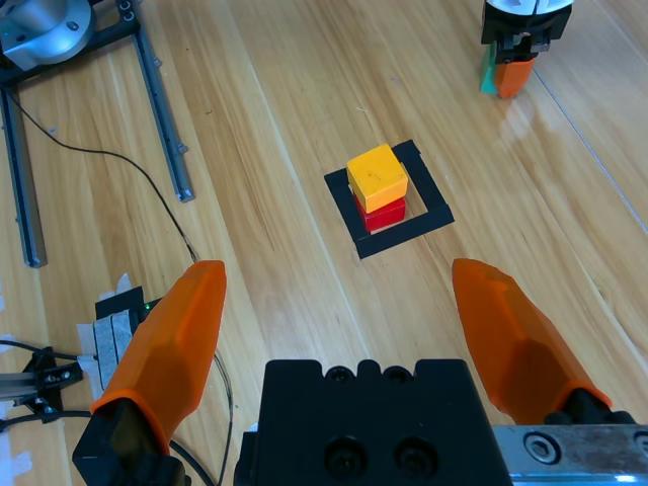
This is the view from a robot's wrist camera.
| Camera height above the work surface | 15.4 inches |
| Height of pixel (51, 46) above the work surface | 1.8 inches |
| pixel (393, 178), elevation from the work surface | 3.2 inches |
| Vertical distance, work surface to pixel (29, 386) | 1.2 inches |
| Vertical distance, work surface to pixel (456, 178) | 0.0 inches |
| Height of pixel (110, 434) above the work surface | 12.4 inches |
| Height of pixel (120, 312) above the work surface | 0.7 inches |
